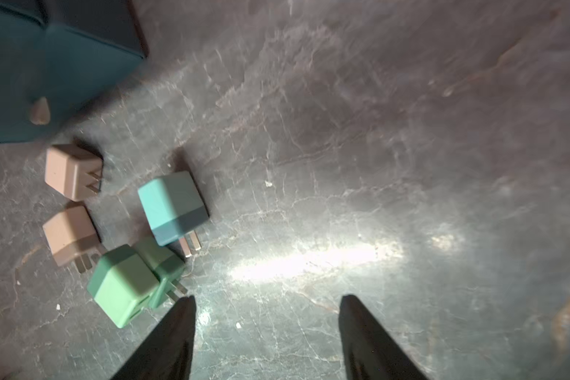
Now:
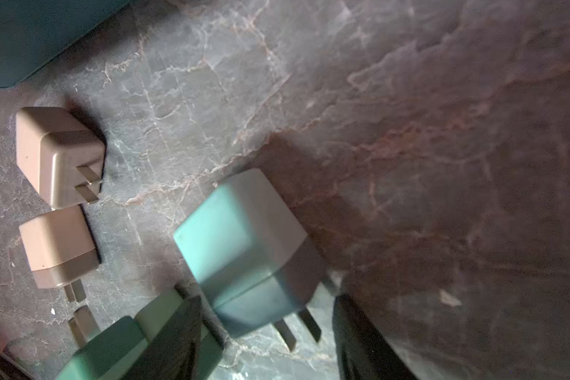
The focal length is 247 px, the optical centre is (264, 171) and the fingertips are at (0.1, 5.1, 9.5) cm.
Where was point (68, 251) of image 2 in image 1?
[80, 233]
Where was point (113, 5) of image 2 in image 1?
[106, 84]
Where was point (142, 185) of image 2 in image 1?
[128, 178]
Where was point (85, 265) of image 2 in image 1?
[91, 242]
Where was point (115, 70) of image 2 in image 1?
[107, 116]
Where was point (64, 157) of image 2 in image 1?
[81, 166]
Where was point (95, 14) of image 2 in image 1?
[97, 89]
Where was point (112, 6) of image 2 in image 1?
[106, 85]
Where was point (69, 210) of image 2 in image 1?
[78, 209]
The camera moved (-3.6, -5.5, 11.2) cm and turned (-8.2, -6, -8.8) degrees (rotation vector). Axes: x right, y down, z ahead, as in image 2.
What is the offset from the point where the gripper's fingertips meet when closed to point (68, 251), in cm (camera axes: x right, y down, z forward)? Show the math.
Same point in image 1: (80, 233)
Lens distortion: small
With the camera's turn undone = (80, 233) rotated by (8.2, 6, 8.8) degrees = (116, 169)
Parallax in y = 169 - 251 = -82 px
Pixels from centre = 169 - 171 = -2 px
Depth = (focal length × move down - pixels from centre × move ahead) / parallax = (247 × (-5.5) - (-2) × 11.2) / (-82) = (-1358.5 - (-22.4)) / (-82) = -1336.1 / (-82) = 16.3 cm
Right of the camera ≈ -12.9 cm
Down from the camera ≈ 5.0 cm
Offset = (right, down, depth) - fingertips = (-12.9, 5.0, 16.3) - (0.1, 5.1, 9.5) = (-13.0, -0.1, 6.8) cm
Between the fingers? no
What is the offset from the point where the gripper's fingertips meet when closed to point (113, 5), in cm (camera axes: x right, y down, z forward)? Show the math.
Same point in image 1: (106, 84)
Lens distortion: small
With the camera's turn undone = (106, 84) rotated by (8.2, 6, 8.8) degrees = (149, 26)
Parallax in x = 149 - 113 = 36 px
Pixels from centre = 149 - 264 = -115 px
Depth = (focal length × move right - pixels from centre × move ahead) / parallax = (247 × (-3.6) - (-115) × 11.2) / 36 = (-889.2 - (-1288)) / 36 = 398.8 / 36 = 11.1 cm
Right of the camera ≈ -6.8 cm
Down from the camera ≈ -7.0 cm
Offset = (right, down, depth) - fingertips = (-6.8, -7.0, 11.1) - (0.1, 5.1, 9.5) = (-6.9, -12.1, 1.6) cm
Between the fingers? no
